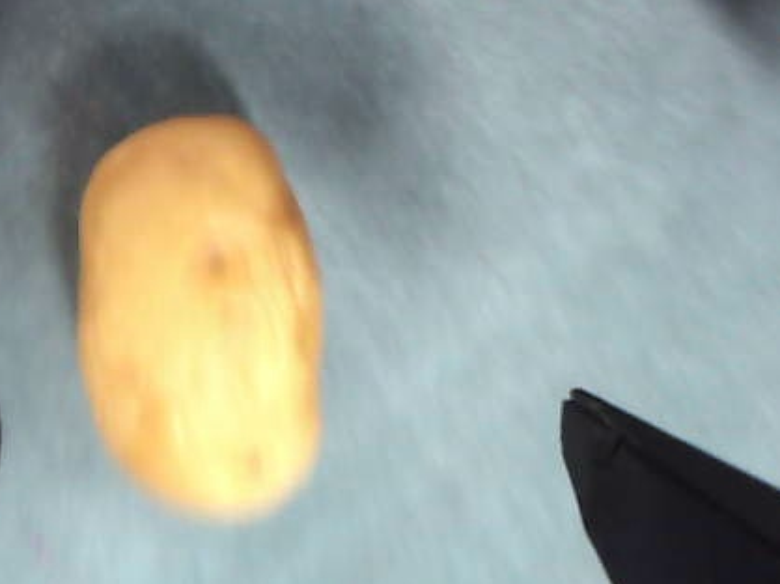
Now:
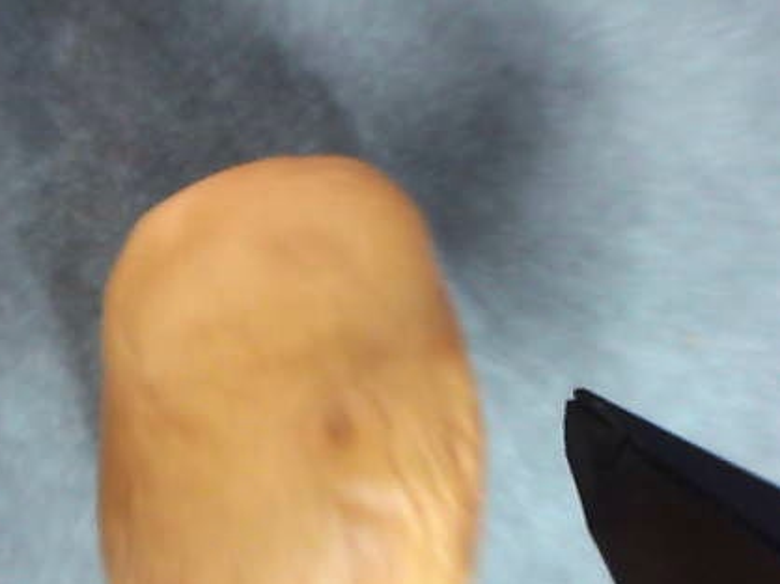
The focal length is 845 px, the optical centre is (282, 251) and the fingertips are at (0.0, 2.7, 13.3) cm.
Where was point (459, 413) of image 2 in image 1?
[294, 260]
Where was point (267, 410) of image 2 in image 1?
[172, 252]
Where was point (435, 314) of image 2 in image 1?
[280, 203]
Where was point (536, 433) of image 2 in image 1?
[382, 320]
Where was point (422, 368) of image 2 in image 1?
[268, 231]
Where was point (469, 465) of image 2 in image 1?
[299, 291]
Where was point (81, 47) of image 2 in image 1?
[67, 62]
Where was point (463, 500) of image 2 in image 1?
[296, 311]
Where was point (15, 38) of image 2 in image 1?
[25, 56]
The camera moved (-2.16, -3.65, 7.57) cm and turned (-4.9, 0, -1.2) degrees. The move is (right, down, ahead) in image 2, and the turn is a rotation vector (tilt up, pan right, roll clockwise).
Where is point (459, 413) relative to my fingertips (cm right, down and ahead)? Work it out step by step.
Same point in image 1: (294, 260)
Lens distortion: small
Corrected for the turn = (294, 260) rotated by (4.9, 0, 1.2) degrees = (295, 188)
Parallax in y = 188 − 413 = -225 px
Pixels from centre = 188 − 251 = -63 px
Depth = (focal length × move down − pixels from centre × move ahead) ÷ parallax = (845 × (-3.65) − (-63) × 7.57) ÷ (-225) = (-3084.25 − (-476.91)) ÷ (-225) = -2607.34 ÷ (-225) = 11.6 cm
Right of the camera = (x − centre x) × depth ÷ focal length = (459 − 282) × 11.6 ÷ 845 = 2.4 cm
Down from the camera = (y − centre y) × depth ÷ focal length = (413 − 251) × 11.6 ÷ 845 = 2.2 cm
Offset = (right, down, depth) − fingertips = (2.4, 2.2, 11.6) − (0.0, 2.7, 13.3) = (2.4, -0.5, -1.7) cm
Between the fingers? maybe
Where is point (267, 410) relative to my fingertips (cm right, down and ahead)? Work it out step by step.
Same point in image 1: (172, 252)
Lens distortion: small
Corrected for the turn = (172, 252) rotated by (4.9, 0, 1.2) degrees = (172, 177)
Parallax in y = 177 − 410 = -233 px
Pixels from centre = 177 − 251 = -74 px
Depth = (focal length × move down − pixels from centre × move ahead) ÷ parallax = (845 × (-3.65) − (-74) × 7.57) ÷ (-233) = (-3084.25 − (-560.18)) ÷ (-233) = -2524.07 ÷ (-233) = 10.8 cm
Right of the camera = (x − centre x) × depth ÷ focal length = (267 − 282) × 10.8 ÷ 845 = -0.2 cm
Down from the camera = (y − centre y) × depth ÷ focal length = (410 − 251) × 10.8 ÷ 845 = 2.0 cm
Offset = (right, down, depth) − fingertips = (-0.2, 2.0, 10.8) − (0.0, 2.7, 13.3) = (-0.2, -0.7, -2.5) cm
Between the fingers? maybe
